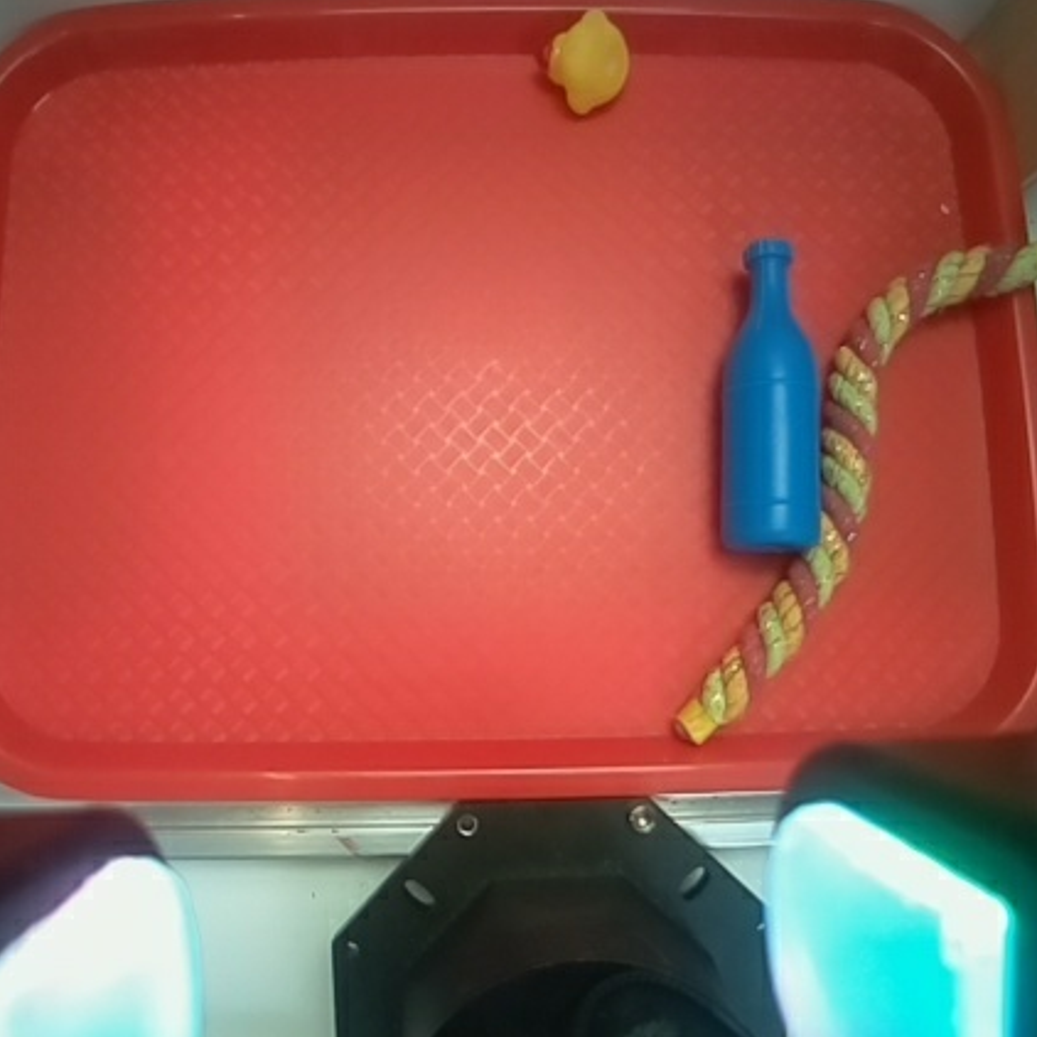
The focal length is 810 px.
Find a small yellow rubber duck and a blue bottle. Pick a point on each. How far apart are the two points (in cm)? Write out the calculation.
Small yellow rubber duck: pixel (588, 60), depth ≈ 29.0 cm
Blue bottle: pixel (770, 404), depth ≈ 26.6 cm
Gap in the image plane ≈ 14.5 cm
Depth gap = 29.0 - 26.6 = 2.4 cm
Straight-line distance = √(gap in the image plane² + depth gap²) = √(14.5² + 2.4²) = 14.7 cm
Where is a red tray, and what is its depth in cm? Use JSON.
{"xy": [355, 418], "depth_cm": 29.2}
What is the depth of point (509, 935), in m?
0.225
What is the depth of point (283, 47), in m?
0.300
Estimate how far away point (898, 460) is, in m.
0.291
